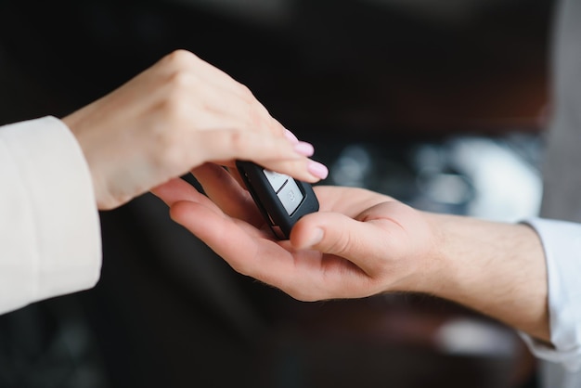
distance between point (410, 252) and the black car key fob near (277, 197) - 8.1 cm
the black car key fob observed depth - 53.8 cm
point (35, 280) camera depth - 47.7 cm
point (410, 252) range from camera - 55.4 cm
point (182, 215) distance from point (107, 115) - 6.3 cm
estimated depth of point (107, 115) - 49.3 cm
